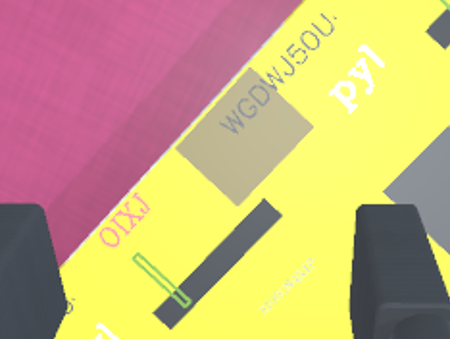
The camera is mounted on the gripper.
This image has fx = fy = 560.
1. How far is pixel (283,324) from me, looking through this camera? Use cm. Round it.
approx. 21 cm
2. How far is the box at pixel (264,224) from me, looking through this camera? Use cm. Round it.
approx. 20 cm
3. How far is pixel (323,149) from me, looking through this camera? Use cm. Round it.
approx. 20 cm
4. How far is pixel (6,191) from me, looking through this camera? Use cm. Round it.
approx. 24 cm
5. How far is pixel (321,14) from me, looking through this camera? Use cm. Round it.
approx. 19 cm
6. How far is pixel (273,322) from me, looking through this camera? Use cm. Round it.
approx. 21 cm
